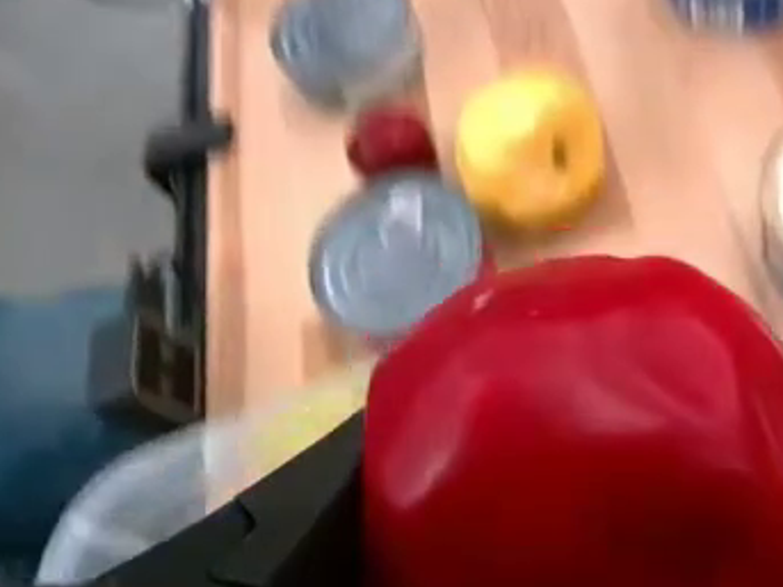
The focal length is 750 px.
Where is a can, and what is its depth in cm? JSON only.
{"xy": [398, 240], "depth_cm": 34.5}
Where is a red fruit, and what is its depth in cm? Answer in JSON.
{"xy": [592, 469], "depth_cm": 7.0}
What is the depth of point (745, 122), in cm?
36.6
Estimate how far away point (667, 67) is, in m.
0.393
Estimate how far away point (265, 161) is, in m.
0.434
